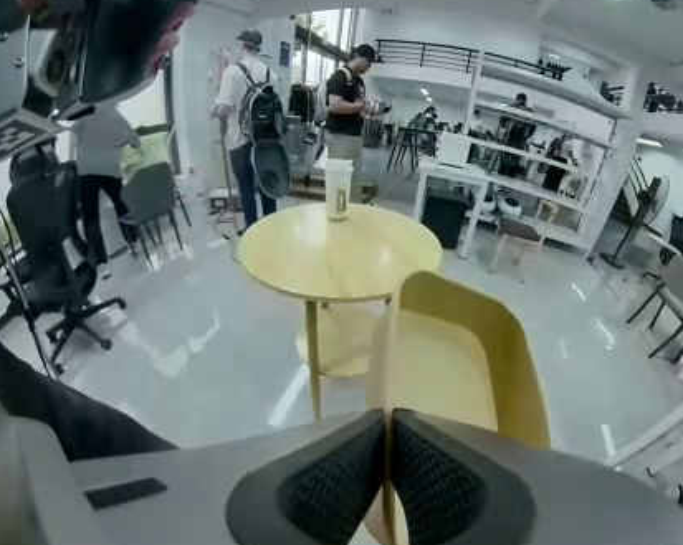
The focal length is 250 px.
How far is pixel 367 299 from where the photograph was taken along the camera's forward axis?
532mm

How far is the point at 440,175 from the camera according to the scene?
182.4 centimetres

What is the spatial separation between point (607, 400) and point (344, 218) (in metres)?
1.788

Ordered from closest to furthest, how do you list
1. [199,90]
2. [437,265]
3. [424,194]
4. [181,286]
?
[437,265]
[181,286]
[424,194]
[199,90]

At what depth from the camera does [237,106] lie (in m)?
1.715

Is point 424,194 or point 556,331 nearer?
point 556,331

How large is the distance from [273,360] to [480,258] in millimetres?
2019

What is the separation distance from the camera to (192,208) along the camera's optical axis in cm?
294.6

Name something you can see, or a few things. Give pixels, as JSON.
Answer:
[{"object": "container", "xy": [462, 360]}]

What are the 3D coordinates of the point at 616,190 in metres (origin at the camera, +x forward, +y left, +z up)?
(1.908, -3.396, 1.134)

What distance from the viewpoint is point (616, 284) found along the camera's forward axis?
179.5 cm

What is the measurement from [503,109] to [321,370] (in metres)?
2.985

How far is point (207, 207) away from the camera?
3039mm

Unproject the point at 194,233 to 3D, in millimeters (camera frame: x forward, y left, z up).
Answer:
(2512, 1553, 410)

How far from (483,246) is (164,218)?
3766mm

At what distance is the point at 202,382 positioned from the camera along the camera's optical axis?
1.147m

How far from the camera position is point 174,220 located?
209.3 cm

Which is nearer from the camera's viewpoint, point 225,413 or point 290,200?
point 225,413
